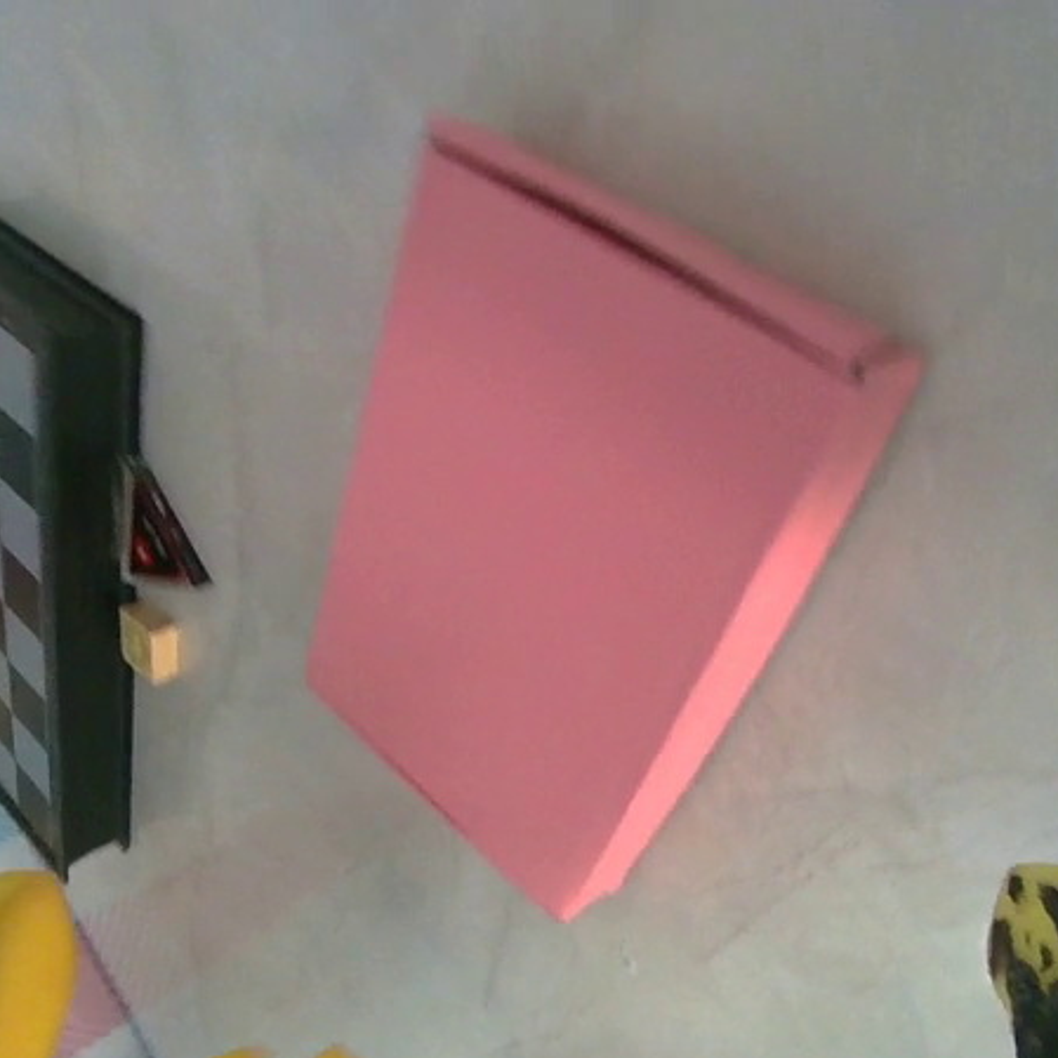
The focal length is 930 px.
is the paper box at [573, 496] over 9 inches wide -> no
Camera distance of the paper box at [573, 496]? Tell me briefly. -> Somewhere near 9.2 inches.
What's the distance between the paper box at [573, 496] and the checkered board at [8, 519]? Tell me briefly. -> Roughly 13.4 inches.
